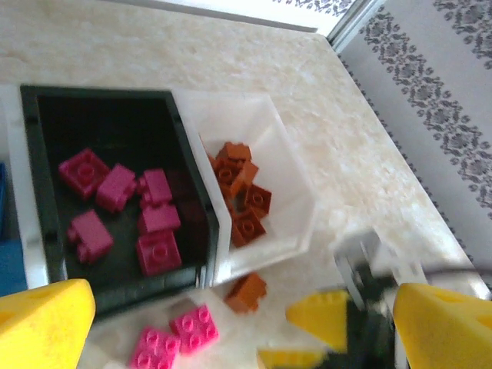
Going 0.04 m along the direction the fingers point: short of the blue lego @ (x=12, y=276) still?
yes
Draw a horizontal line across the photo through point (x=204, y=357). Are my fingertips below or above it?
In the photo, the fingertips are above point (x=204, y=357).
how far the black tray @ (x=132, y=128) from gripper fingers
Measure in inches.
Something like 10.0 in.
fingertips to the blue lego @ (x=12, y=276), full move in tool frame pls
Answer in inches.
The gripper should go 6.2 in to the left, 2.9 in down and 3.4 in forward.
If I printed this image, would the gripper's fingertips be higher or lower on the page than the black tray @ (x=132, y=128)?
The gripper's fingertips are lower in the image.
